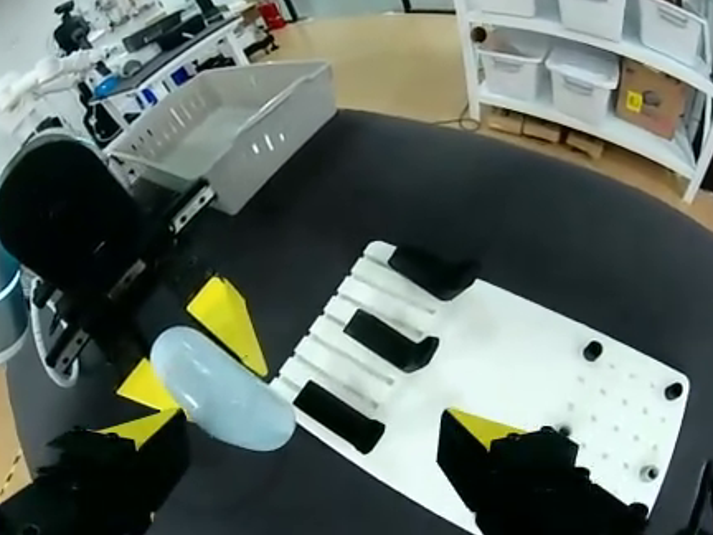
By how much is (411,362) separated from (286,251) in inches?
6.91

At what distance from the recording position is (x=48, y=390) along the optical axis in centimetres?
31.2

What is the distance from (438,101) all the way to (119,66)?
1.84m

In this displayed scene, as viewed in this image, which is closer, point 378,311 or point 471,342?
point 471,342

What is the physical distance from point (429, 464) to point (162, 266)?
0.20m

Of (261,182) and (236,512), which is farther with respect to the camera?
(261,182)

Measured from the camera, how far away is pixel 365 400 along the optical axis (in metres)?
0.23

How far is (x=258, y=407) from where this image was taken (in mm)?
98

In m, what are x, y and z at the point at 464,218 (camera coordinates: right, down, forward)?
(0.096, -0.044, 0.300)

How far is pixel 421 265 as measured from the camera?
0.809 ft

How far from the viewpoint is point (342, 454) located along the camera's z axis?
21.3 centimetres

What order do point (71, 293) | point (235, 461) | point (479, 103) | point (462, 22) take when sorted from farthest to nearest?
point (479, 103), point (462, 22), point (235, 461), point (71, 293)

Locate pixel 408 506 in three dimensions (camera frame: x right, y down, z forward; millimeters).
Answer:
(37, 149, 182)

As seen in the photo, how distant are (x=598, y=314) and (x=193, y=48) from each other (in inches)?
72.81

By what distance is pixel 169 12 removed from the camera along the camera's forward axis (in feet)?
10.08

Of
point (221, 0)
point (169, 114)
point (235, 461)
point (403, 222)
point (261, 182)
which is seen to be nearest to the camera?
point (235, 461)

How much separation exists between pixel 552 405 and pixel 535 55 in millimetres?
1558

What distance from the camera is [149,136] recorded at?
1.703ft

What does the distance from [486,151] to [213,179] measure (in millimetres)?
288

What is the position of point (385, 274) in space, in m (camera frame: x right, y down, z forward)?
(0.023, 0.006, 0.278)

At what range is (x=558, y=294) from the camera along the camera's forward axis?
23.7 centimetres

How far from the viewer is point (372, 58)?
2.27 meters

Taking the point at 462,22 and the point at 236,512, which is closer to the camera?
the point at 236,512
